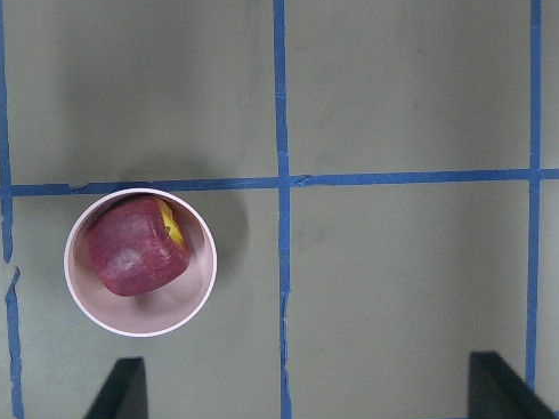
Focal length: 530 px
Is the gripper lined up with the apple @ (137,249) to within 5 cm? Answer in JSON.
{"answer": false}
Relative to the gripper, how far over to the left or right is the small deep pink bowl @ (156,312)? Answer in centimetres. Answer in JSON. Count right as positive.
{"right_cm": -10.7}
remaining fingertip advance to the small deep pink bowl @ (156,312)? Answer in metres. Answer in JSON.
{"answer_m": 0.284}
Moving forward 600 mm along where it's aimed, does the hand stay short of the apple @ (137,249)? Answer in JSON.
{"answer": false}
